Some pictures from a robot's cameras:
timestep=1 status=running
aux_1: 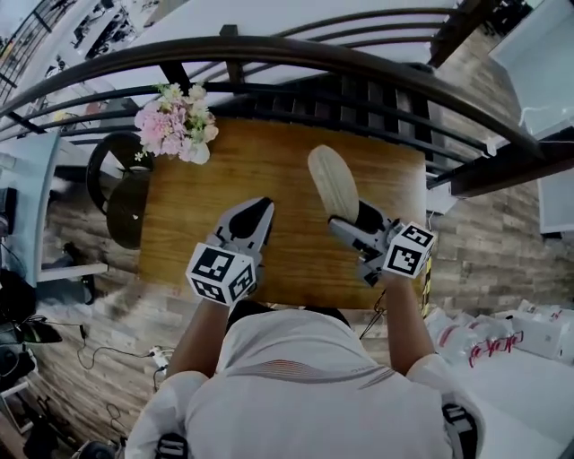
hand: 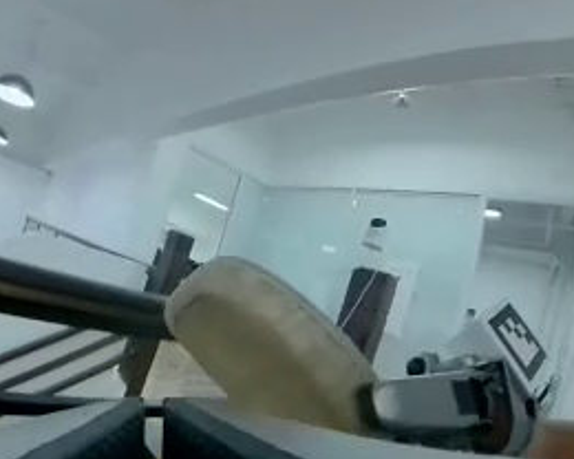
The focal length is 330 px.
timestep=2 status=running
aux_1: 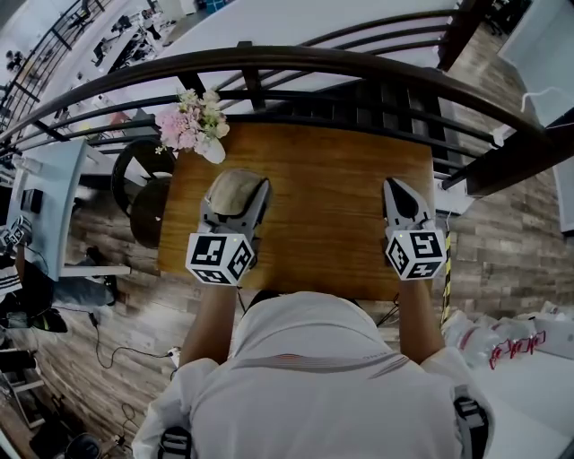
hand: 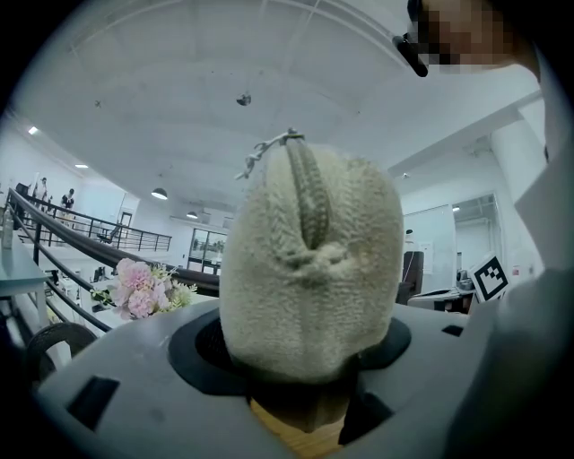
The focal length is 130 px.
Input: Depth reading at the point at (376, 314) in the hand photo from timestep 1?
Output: 1.30 meters.
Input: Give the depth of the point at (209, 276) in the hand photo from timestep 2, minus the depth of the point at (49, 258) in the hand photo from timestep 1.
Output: -1.08 meters.
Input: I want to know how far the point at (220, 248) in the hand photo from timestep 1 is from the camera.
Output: 3.90 meters.
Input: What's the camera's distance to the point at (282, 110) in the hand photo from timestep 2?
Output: 1.95 meters.
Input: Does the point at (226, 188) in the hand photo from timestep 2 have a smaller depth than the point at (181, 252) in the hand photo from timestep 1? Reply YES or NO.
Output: NO.
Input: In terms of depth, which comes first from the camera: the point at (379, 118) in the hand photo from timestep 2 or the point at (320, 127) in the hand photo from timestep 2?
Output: The point at (379, 118) in the hand photo from timestep 2.
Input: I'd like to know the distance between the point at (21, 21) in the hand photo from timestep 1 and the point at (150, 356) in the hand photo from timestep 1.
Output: 3.89 meters.
